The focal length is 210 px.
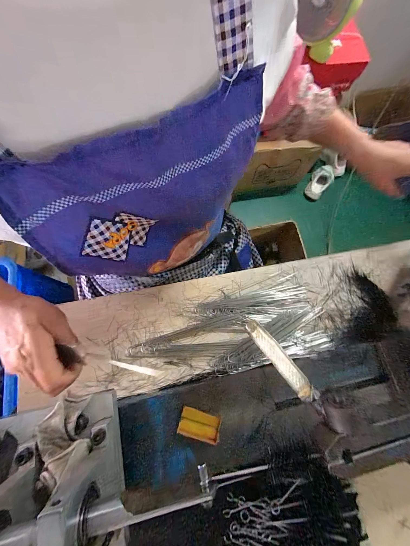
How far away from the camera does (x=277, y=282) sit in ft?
1.248

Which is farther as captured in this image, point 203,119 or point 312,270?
point 312,270

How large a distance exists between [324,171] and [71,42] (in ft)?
4.567

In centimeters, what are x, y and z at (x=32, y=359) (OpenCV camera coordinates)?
(-17.7, 9.0, 21.9)

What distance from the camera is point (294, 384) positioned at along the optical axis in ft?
0.692

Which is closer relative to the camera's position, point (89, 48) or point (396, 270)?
point (89, 48)

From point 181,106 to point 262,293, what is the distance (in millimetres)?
291

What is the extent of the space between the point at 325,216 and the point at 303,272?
103.1 cm

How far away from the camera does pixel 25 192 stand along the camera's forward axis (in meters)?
0.155

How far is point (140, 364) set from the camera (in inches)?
13.08

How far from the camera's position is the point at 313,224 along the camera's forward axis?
1256mm

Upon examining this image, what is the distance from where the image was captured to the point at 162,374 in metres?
0.330

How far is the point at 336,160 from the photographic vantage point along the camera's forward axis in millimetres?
1244

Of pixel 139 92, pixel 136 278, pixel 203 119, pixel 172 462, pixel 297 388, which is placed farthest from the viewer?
pixel 136 278

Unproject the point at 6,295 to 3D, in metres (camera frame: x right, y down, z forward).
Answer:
(-0.232, 0.026, 0.249)

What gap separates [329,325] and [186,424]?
0.903ft

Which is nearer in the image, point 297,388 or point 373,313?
point 297,388

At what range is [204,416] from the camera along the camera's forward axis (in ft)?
0.908

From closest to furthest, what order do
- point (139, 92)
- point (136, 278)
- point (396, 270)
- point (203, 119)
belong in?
point (139, 92) → point (203, 119) → point (136, 278) → point (396, 270)

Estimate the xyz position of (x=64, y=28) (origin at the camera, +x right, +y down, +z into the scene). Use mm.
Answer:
(-77, -134, 116)

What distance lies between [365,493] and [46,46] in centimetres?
57.9

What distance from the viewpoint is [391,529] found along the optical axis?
0.299m

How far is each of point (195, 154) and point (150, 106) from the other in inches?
1.89
